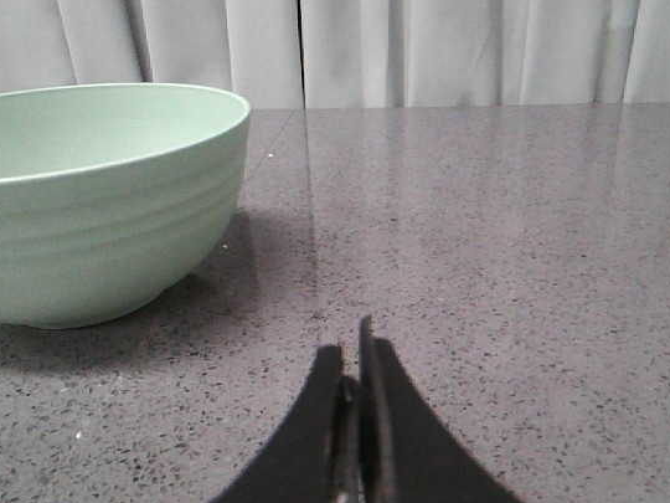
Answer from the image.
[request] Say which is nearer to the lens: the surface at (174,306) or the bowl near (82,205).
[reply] the bowl near (82,205)
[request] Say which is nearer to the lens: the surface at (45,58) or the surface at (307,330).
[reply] the surface at (307,330)
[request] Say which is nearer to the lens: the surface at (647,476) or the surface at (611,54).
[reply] the surface at (647,476)
